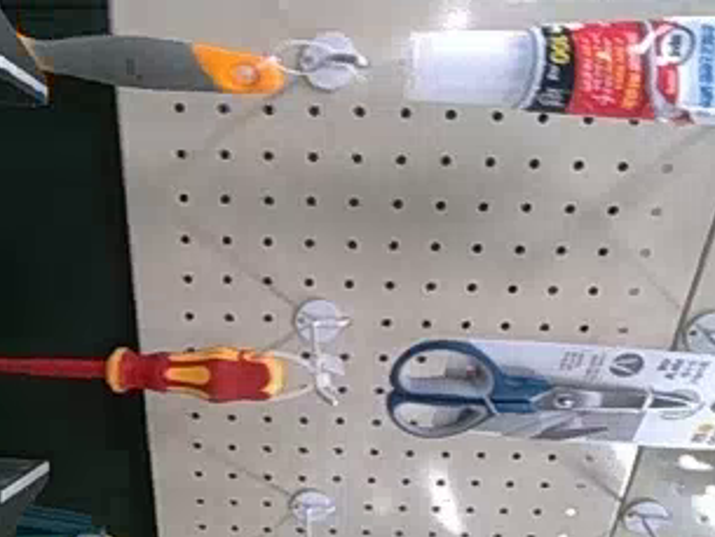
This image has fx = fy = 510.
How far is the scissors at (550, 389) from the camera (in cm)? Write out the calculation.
Actual span: about 14.4 cm
Edge pixels: (395, 389), (650, 389)
Apparent span = 650 - 395 = 255 px
Distance = focal length * actual span / apparent span = 510 * 14.4 / 255 = 28.8 cm
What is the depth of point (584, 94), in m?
0.23
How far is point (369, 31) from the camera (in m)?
0.30
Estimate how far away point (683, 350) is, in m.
0.37
